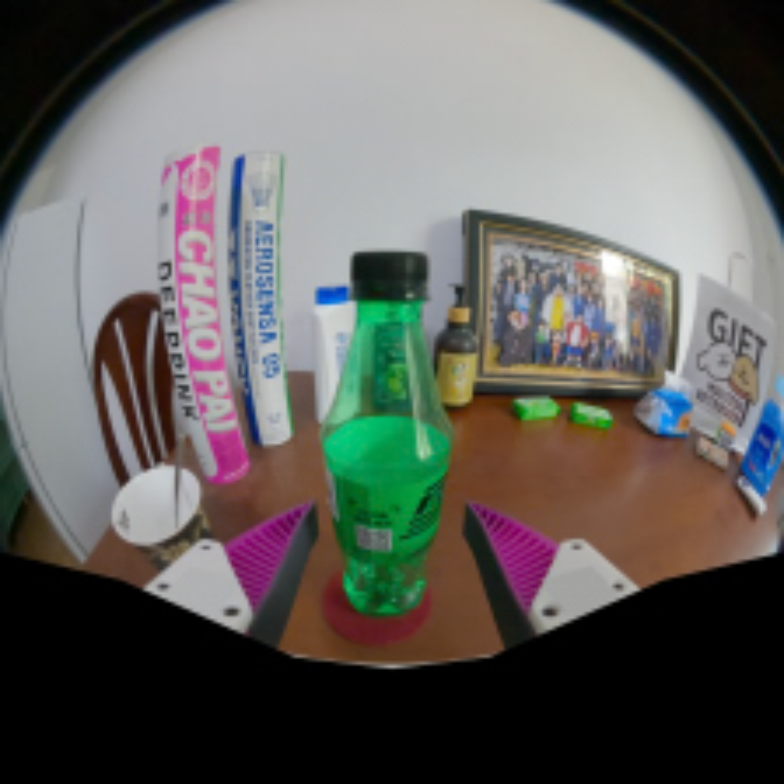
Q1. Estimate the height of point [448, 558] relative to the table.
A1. 0.0 cm

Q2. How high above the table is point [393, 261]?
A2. 24.7 cm

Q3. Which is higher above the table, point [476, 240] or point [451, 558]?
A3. point [476, 240]

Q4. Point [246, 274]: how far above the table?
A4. 23.9 cm

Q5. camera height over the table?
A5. 24.9 cm

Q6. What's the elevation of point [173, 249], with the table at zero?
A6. 27.8 cm

